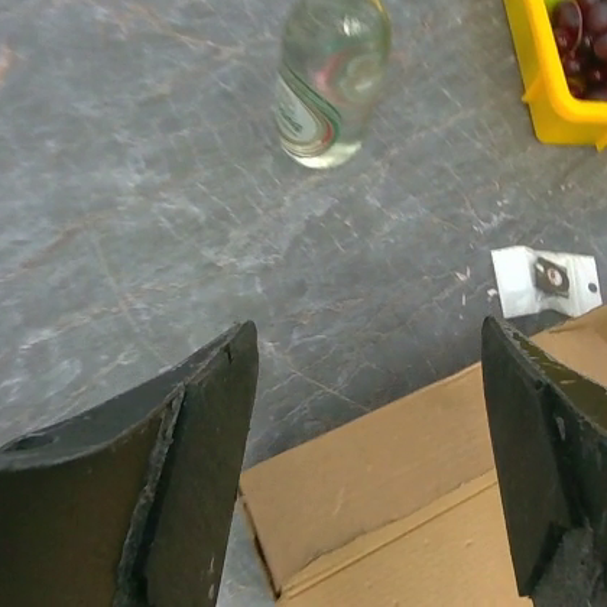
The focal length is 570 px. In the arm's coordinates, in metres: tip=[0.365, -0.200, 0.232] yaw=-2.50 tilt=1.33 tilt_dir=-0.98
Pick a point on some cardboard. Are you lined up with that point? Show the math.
Cardboard: pixel (375, 513)
Going straight down, the gripper lands at: (304, 450)
Error right in the picture: about 0.024 m
Error up in the picture: about -0.039 m
Picture right, in the arm's axes = (cos(yaw), sin(yaw)) = (cos(-2.50), sin(-2.50)) = (-0.801, -0.598)
Picture up, in the arm's axes = (-sin(yaw), cos(yaw)) = (0.598, -0.801)
Move = error right * picture right + error up * picture up = 0.024 * (-0.801, -0.598) + (-0.039) * (0.598, -0.801) = (-0.043, 0.017) m
New position = tip + move = (0.365, -0.200) + (-0.043, 0.017) = (0.322, -0.183) m
Length of the move = sqrt((-0.043)^2 + 0.017^2) = 0.046 m
Lined up (within 0.02 m)? 0.046 >= 0.02, so no
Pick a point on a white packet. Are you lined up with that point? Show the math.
White packet: pixel (535, 281)
Going straight down, the gripper lands at: (304, 450)
Error right in the picture: about 0.159 m
Error up in the picture: about 0.117 m
Picture right, in the arm's axes = (cos(yaw), sin(yaw)) = (cos(-2.50), sin(-2.50)) = (-0.801, -0.598)
Picture up, in the arm's axes = (-sin(yaw), cos(yaw)) = (0.598, -0.801)
Move = error right * picture right + error up * picture up = 0.159 * (-0.801, -0.598) + 0.117 * (0.598, -0.801) = (-0.057, -0.189) m
New position = tip + move = (0.365, -0.200) + (-0.057, -0.189) = (0.308, -0.389) m
Length of the move = sqrt((-0.057)^2 + (-0.189)^2) = 0.197 m
Lined up (within 0.02 m)? 0.197 >= 0.02, so no
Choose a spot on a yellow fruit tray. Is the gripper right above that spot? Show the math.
Yellow fruit tray: pixel (564, 119)
Going straight down, the gripper lands at: (304, 450)
Error right in the picture: about 0.173 m
Error up in the picture: about 0.227 m
Picture right, in the arm's axes = (cos(yaw), sin(yaw)) = (cos(-2.50), sin(-2.50)) = (-0.801, -0.598)
Picture up, in the arm's axes = (-sin(yaw), cos(yaw)) = (0.598, -0.801)
Move = error right * picture right + error up * picture up = 0.173 * (-0.801, -0.598) + 0.227 * (0.598, -0.801) = (-0.003, -0.285) m
New position = tip + move = (0.365, -0.200) + (-0.003, -0.285) = (0.362, -0.485) m
Length of the move = sqrt((-0.003)^2 + (-0.285)^2) = 0.285 m
Lined up (within 0.02 m)? 0.285 >= 0.02, so no
